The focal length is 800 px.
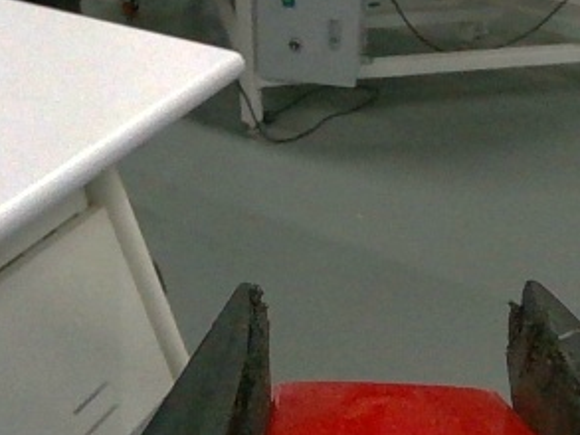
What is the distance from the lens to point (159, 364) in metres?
0.965

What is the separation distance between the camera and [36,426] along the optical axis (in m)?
0.822

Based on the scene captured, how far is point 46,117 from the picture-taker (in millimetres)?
686

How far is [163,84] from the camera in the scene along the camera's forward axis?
0.729 metres

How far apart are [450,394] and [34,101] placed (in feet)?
2.212

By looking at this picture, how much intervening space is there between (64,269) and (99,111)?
21.2 centimetres

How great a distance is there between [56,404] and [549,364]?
816mm

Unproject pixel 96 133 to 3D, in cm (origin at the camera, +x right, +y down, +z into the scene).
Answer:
(-16.1, -7.0, 66.1)

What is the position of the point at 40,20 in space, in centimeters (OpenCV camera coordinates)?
(-27.0, -21.4, 85.3)

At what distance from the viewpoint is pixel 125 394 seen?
92.4 cm

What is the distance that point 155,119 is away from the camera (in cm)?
68.9

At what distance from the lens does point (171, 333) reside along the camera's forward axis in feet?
3.140

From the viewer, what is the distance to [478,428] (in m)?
0.084

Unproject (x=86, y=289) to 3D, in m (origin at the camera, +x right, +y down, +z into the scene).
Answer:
(-0.216, 0.076, 0.858)

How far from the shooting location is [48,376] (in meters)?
0.826
